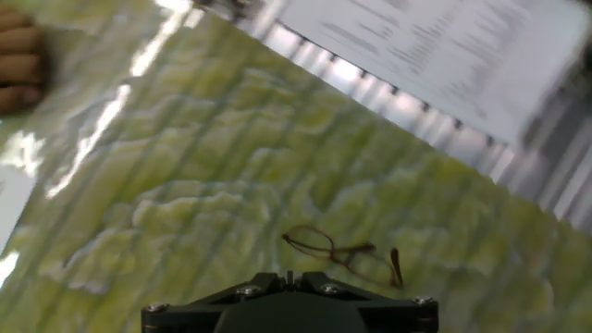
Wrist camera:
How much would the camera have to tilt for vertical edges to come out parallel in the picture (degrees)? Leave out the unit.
86
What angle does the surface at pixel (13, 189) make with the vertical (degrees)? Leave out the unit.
89
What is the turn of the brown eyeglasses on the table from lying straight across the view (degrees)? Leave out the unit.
14
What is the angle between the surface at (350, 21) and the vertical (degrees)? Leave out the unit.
88
